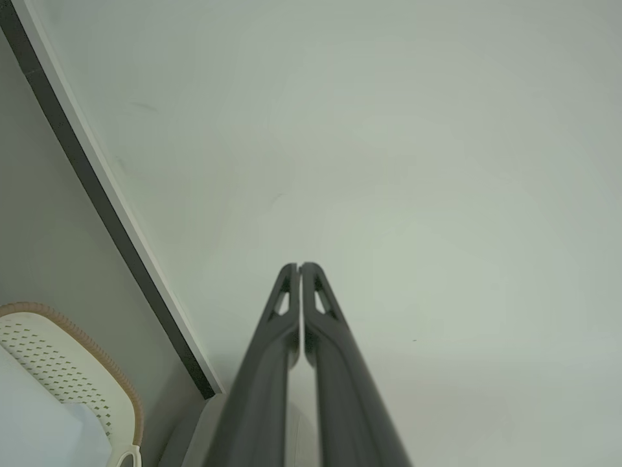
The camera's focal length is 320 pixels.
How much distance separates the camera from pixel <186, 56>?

0.496 m

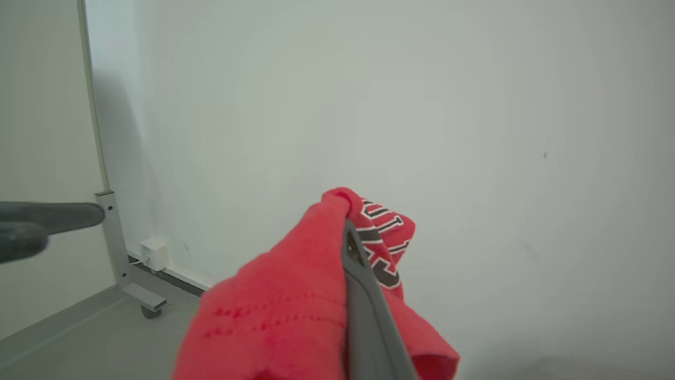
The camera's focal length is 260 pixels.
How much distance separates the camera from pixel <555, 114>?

0.379 m

